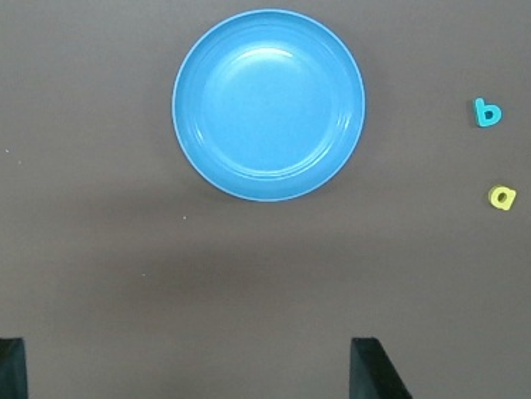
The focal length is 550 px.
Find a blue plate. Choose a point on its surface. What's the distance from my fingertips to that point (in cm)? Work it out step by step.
Where the fingertips would meet: at (189, 350), depth ≈ 16.4 cm
Blue plate: at (269, 94), depth ≈ 57.7 cm
Forward = object depth - fingertip depth = 57.7 - 16.4 = 41.3 cm
Right of the fingertips ≈ 5.7 cm
Down from the fingertips ≈ -11.3 cm
Distance = √(forward² + right² + down²) = √(41.3² + 5.7² + (-11.3)²) = 43.2 cm
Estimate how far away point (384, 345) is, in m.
0.629
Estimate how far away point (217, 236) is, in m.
0.608
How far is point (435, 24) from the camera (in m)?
0.574
